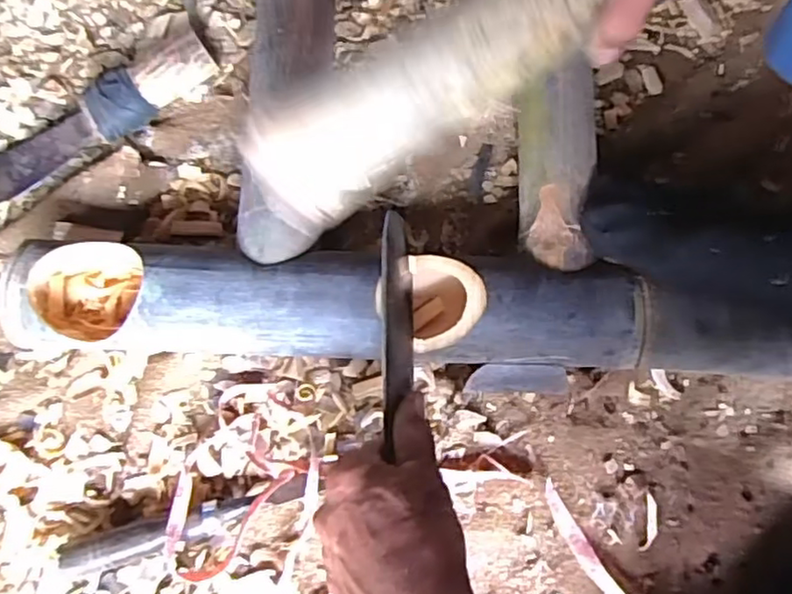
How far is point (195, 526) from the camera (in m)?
0.447
